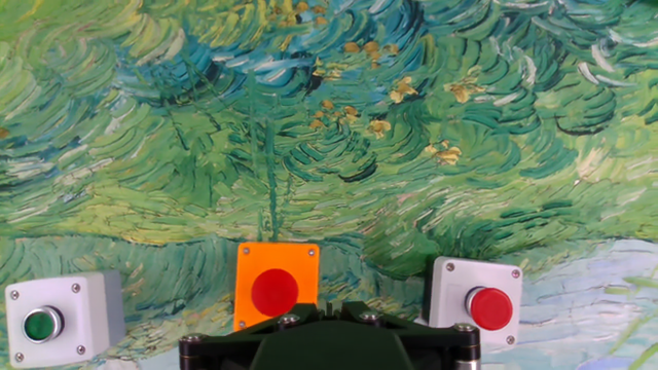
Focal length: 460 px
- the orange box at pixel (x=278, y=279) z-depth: 39.3 centimetres.
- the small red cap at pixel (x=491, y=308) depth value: 38.5 centimetres.
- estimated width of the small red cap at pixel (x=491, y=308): 3.4 centimetres.
